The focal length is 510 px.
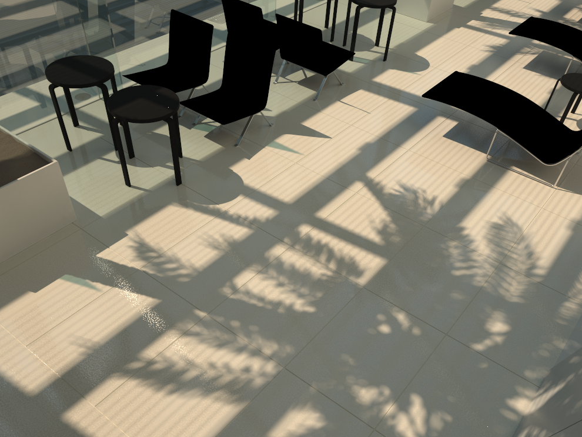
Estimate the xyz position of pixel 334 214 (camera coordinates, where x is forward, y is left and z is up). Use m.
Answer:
(5.31, -0.44, 0.04)

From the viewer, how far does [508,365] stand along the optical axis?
12.9 ft

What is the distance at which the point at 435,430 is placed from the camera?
11.3 feet

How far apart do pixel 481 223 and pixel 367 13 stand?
5661 mm

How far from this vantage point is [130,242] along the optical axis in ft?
15.8

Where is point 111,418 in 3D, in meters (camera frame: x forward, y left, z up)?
(3.39, 1.26, -1.38)

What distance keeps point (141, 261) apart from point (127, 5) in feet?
11.7

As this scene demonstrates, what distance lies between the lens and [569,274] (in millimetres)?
4805

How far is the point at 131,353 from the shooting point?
3.83 m

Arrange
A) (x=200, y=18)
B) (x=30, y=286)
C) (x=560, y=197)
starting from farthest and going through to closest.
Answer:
(x=200, y=18) > (x=560, y=197) > (x=30, y=286)

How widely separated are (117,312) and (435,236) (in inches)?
121

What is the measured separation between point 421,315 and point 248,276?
60.8 inches

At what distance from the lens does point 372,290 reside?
4504 millimetres

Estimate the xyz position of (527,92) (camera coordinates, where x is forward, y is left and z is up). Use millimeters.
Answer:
(7719, -3347, 1754)

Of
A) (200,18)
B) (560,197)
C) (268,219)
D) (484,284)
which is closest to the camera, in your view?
(484,284)

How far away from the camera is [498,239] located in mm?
5157

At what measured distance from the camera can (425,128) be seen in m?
6.76

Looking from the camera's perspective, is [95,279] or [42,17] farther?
[42,17]

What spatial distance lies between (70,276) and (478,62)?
6.82m

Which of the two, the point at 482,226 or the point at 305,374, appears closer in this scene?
the point at 305,374

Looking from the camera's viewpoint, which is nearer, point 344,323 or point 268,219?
point 344,323

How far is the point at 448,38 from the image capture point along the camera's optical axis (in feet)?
29.7

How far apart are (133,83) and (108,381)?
465 cm
